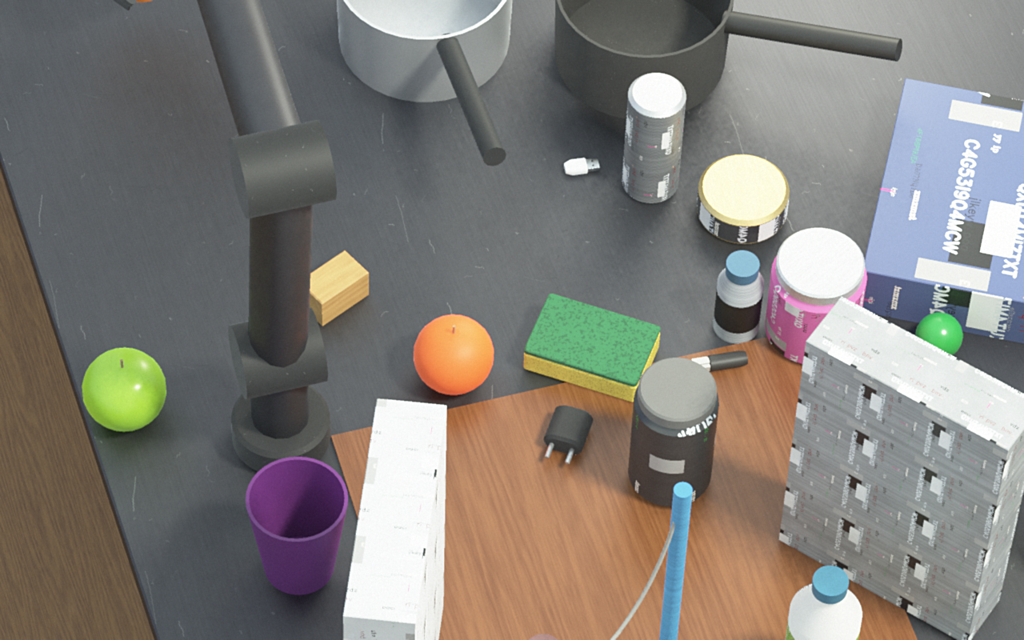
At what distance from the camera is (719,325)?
3.705 m

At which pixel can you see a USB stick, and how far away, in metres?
[581,166], 3.822 metres

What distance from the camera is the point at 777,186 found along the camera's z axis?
3781 mm

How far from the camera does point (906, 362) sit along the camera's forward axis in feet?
10.940

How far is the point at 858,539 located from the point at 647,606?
194 mm

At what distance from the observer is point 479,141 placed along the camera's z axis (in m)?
3.699

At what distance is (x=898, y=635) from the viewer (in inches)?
138.90

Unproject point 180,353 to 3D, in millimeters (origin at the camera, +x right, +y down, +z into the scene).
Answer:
(-302, 30, 3694)

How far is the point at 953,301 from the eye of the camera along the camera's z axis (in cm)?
369.5

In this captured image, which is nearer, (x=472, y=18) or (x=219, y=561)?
(x=219, y=561)

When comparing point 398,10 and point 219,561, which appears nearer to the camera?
point 219,561

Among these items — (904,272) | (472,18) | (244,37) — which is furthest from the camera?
(472,18)

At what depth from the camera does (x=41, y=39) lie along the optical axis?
12.838 ft

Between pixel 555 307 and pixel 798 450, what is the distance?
0.331m

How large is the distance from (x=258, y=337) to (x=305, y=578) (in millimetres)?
216

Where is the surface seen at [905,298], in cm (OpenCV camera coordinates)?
(35.9, -1.9, 370.9)

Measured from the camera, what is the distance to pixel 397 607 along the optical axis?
3.177m

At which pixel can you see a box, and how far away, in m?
[905, 470], 3.392 m

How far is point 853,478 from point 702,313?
1.118 feet
